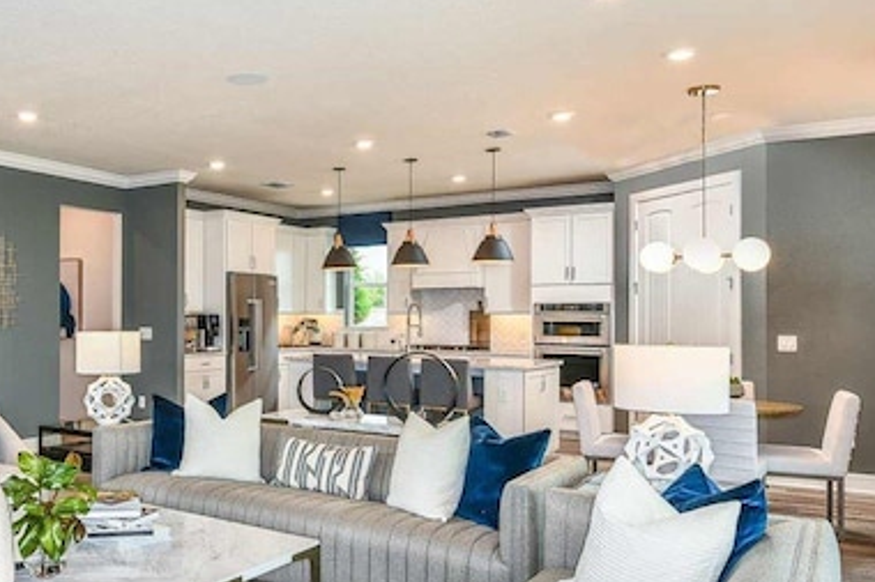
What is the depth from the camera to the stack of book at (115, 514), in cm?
307.6
